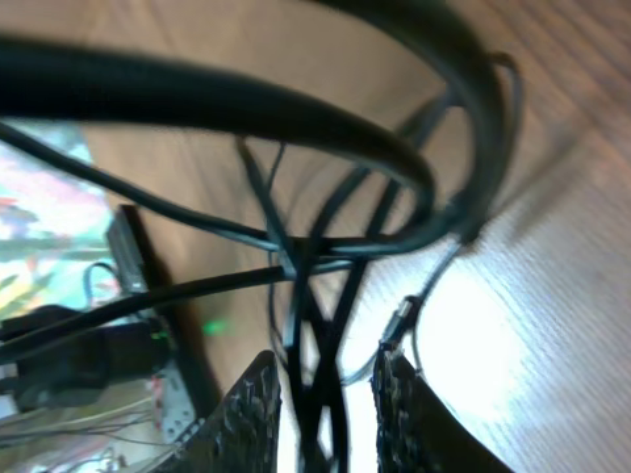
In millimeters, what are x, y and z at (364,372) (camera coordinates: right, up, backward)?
(38, -104, -326)

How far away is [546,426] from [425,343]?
8.4 centimetres

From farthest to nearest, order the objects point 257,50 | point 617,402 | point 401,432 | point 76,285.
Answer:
point 76,285 > point 257,50 > point 617,402 > point 401,432

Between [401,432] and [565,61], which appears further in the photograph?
[565,61]

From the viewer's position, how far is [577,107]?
23.8cm

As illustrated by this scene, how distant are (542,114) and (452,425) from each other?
24.3cm

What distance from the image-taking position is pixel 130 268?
0.529 metres

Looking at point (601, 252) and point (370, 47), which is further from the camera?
point (370, 47)

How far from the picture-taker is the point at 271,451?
85 mm

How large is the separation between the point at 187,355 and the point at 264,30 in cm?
34.9

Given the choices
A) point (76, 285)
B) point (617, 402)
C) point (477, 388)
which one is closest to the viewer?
point (617, 402)

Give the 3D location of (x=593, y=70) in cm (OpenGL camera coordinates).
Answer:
(15.4, 9.2, -23.3)

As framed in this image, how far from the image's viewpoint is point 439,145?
29.2 cm

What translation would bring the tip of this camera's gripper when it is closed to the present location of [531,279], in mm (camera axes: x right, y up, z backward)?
(128, 9, -156)

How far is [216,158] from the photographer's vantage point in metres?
0.461

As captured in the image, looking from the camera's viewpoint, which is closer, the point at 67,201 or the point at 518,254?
the point at 518,254

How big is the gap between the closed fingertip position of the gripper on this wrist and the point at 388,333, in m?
0.228

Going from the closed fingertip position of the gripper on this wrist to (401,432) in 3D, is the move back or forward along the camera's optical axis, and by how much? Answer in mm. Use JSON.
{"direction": "back", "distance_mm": 29}

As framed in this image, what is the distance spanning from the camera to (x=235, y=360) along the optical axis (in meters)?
0.430

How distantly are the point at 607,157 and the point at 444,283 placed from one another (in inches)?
4.65

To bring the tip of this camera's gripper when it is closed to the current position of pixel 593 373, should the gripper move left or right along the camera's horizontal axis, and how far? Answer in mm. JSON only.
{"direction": "right", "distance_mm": 151}

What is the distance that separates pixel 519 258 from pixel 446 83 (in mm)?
125

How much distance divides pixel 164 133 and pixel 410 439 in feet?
1.775

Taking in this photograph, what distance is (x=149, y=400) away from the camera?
1.519 feet

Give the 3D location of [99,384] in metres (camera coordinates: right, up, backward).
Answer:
(-0.208, -0.142, -0.409)

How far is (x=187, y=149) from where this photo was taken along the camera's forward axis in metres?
0.502

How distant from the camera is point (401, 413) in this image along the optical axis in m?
0.066
